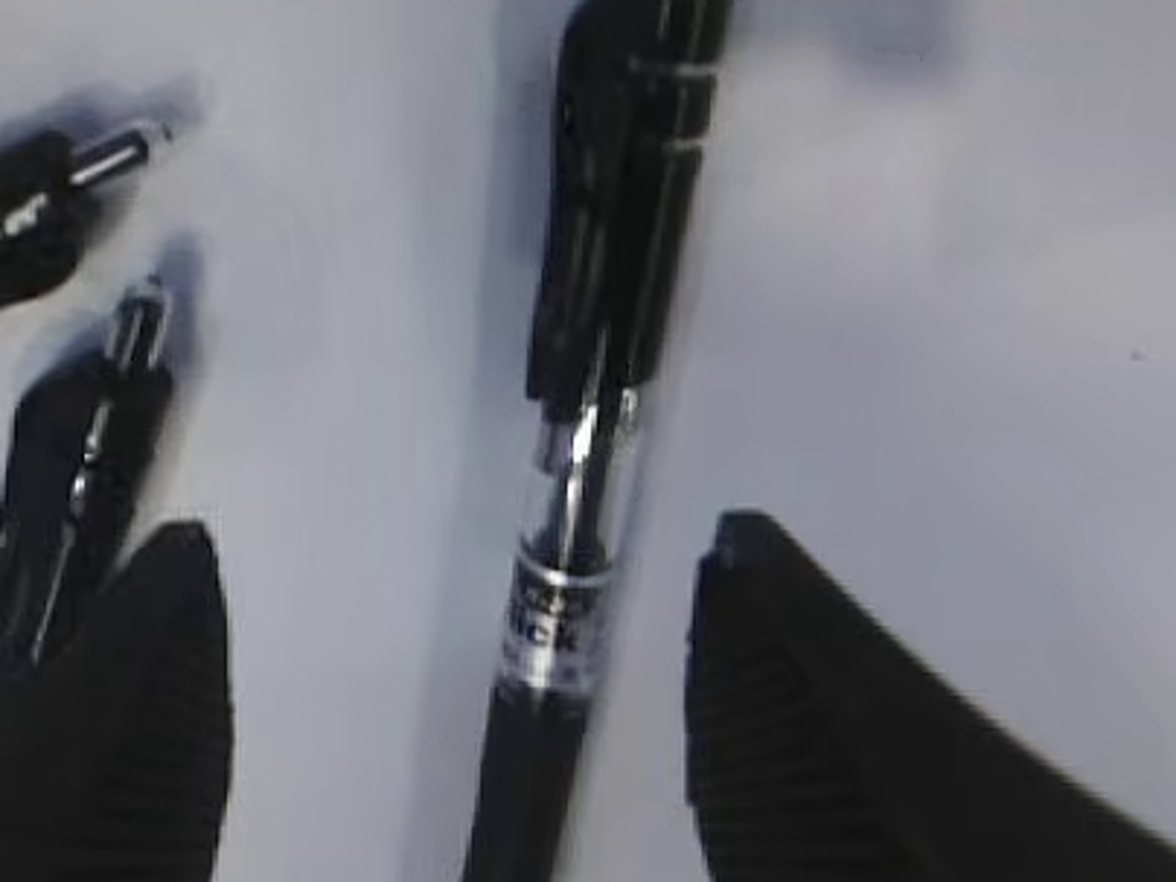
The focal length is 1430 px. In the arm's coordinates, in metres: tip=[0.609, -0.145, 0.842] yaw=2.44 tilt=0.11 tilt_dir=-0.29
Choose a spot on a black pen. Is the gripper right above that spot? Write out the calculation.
Black pen: pixel (85, 429)
Going straight down, the gripper lands at: (479, 312)
Gap right in the picture ≈ -0.043 m
Gap up in the picture ≈ -0.011 m
Picture right, in the arm's axes = (cos(yaw), sin(yaw)) = (cos(2.44), sin(2.44)) = (-0.764, 0.645)
Picture up, in the arm's axes = (-sin(yaw), cos(yaw)) = (-0.645, -0.764)
Move = gap right × picture right + gap up × picture up = -0.043 × (-0.764, 0.645) + (-0.011) × (-0.645, -0.764) = (0.040, -0.019) m
Goal = tip + move = (0.609, -0.145) + (0.040, -0.019) = (0.649, -0.164) m
Length of the move = √(0.040² + (-0.019)²) = 0.044 m
Lined up (within 0.02 m)? 0.044 ≥ 0.02, so no
